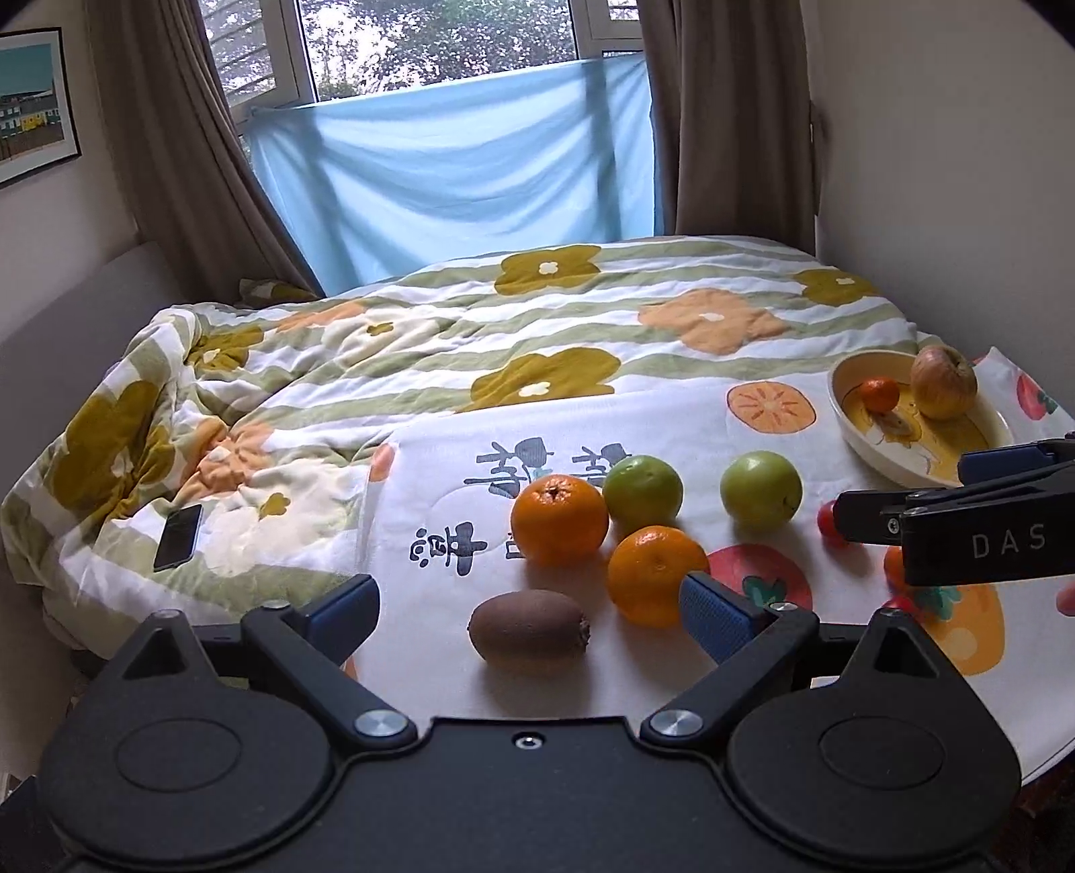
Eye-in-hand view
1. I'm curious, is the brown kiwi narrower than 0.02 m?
no
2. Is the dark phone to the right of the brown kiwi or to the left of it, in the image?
left
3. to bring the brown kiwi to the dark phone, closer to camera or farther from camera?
farther
